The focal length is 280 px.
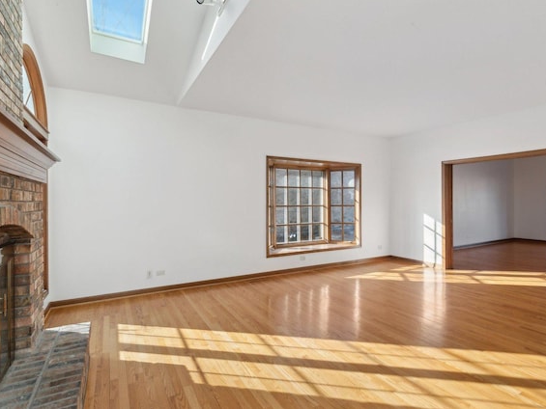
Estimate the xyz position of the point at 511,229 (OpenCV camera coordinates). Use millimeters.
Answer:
(6777, 701, 8326)

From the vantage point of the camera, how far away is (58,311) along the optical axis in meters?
3.07

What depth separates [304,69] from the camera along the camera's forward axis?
9.41ft

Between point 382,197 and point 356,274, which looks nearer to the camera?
point 356,274

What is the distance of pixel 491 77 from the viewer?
10.4 feet

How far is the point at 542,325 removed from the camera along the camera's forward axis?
290 cm

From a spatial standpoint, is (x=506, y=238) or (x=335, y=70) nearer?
(x=335, y=70)

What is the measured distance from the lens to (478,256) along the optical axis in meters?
6.34

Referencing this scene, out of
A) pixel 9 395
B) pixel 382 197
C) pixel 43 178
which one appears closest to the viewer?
pixel 9 395

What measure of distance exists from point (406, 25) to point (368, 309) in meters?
2.82

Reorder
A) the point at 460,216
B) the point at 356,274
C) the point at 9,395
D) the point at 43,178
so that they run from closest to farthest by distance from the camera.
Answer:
the point at 9,395
the point at 43,178
the point at 356,274
the point at 460,216

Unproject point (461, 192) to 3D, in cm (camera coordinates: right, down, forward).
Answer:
(473, -31, 730)

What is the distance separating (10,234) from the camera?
174 cm

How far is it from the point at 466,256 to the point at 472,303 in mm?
3414

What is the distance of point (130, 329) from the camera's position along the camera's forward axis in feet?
8.80

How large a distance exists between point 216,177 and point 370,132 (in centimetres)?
328

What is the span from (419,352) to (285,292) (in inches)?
71.8

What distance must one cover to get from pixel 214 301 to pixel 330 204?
3.16 metres

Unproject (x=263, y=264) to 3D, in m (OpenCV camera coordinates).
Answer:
(-0.17, 1.00, 4.63)

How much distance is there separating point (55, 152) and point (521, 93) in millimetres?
5717

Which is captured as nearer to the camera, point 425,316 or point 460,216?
point 425,316

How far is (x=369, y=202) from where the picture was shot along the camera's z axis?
587 centimetres

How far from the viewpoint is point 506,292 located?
3.90 metres
